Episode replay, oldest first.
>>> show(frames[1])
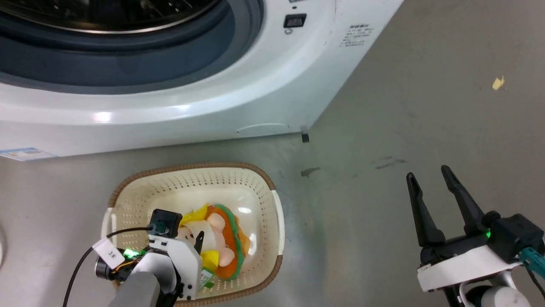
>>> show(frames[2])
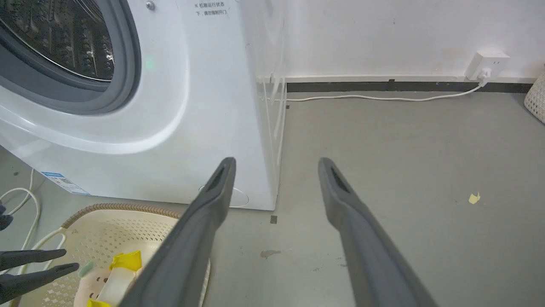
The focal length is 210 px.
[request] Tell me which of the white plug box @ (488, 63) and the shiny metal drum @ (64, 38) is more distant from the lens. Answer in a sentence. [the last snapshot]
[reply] Looking at the white plug box @ (488, 63) and the shiny metal drum @ (64, 38), the one further back is the white plug box.
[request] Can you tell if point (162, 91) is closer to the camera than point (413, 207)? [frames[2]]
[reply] Yes
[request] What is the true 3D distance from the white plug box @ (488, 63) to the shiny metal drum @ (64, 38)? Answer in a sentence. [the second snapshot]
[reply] The straight-line distance between the white plug box @ (488, 63) and the shiny metal drum @ (64, 38) is 117 centimeters.
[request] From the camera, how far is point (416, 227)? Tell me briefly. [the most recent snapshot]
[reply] Point (416, 227) has a depth from the camera of 48 centimeters.
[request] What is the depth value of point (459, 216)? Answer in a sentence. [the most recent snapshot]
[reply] The estimated depth of point (459, 216) from the camera is 48 centimeters.
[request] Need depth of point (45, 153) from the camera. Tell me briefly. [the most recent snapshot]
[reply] Looking through the camera, point (45, 153) is about 43 centimeters away.
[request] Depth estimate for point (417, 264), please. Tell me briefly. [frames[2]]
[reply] The photo places point (417, 264) at a depth of 43 centimeters.
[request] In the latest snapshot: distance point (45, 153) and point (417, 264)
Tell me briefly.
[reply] The Euclidean distance from point (45, 153) to point (417, 264) measures 83 centimeters.
